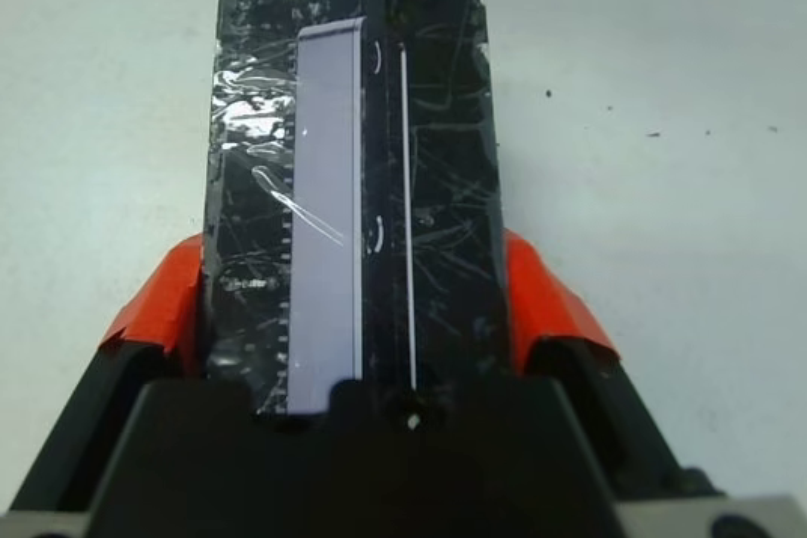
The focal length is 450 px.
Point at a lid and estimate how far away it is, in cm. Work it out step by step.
Location: (348, 174)
Opposite edges: (207, 196), (498, 186)
Span in the image = √((498 − 207)² + (196 − 186)²) = 291 px
Actual span ≈ 6.5 cm
Depth = focal length × actual span ÷ span in the image = 450 × 6.5 ÷ 291 = 10.1 cm
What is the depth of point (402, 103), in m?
0.104
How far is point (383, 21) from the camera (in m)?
0.109
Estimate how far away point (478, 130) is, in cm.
10.2
